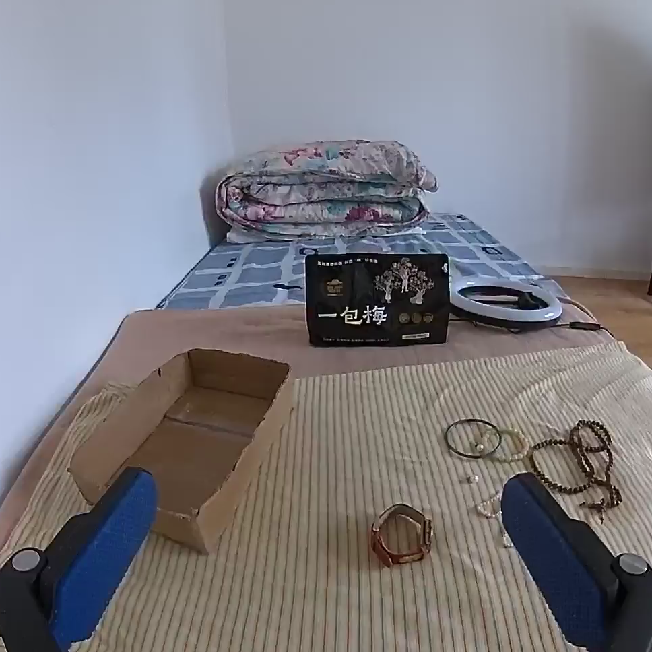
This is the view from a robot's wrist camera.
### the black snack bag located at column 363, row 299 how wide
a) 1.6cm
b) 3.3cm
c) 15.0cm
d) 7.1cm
c) 15.0cm

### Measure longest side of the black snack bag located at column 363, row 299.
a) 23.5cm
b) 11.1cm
a) 23.5cm

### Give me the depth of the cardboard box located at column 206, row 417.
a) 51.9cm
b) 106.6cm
a) 51.9cm

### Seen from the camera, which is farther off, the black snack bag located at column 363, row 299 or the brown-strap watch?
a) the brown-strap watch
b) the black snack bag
b) the black snack bag

